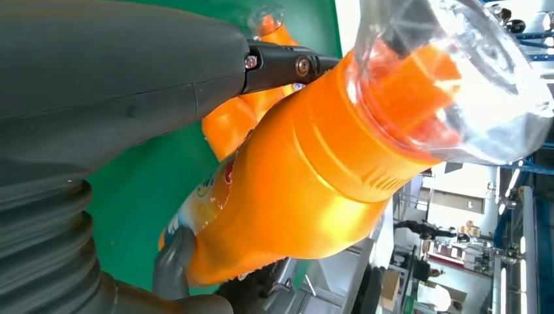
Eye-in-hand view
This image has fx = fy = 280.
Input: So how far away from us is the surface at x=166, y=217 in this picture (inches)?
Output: It's 15.1 in away.
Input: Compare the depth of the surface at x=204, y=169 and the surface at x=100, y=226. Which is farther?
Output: The surface at x=204, y=169 is farther.
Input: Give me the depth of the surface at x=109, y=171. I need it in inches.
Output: Its depth is about 12.1 in.
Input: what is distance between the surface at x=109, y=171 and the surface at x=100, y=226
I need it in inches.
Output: Around 2.4 in, point to point.
